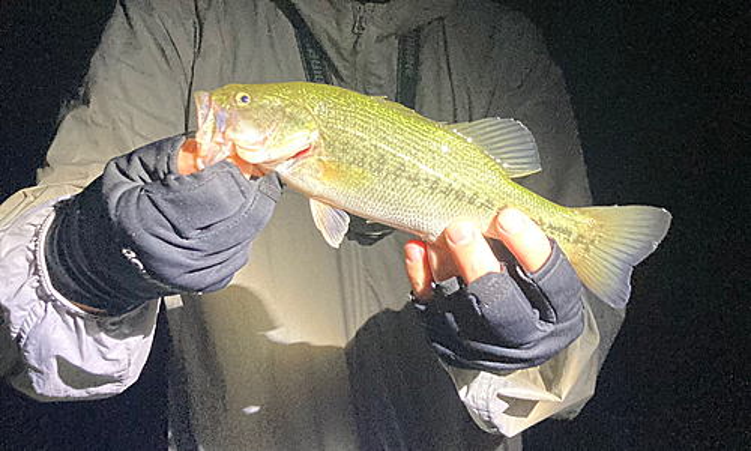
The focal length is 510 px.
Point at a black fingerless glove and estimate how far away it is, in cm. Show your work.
Position in the image: (156, 229)
Endpoints: (48, 262), (280, 190)
Size in the image = sqrt((280 - 48)^2 + (262 - 190)^2) = 243 px
Real size ≈ 14.5 cm
Distance from the camera = focal length * real size / size in the image = 510 * 14.5 / 243 = 30.4 cm
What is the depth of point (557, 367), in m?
0.431
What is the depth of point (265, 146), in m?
0.315
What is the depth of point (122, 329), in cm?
36.5
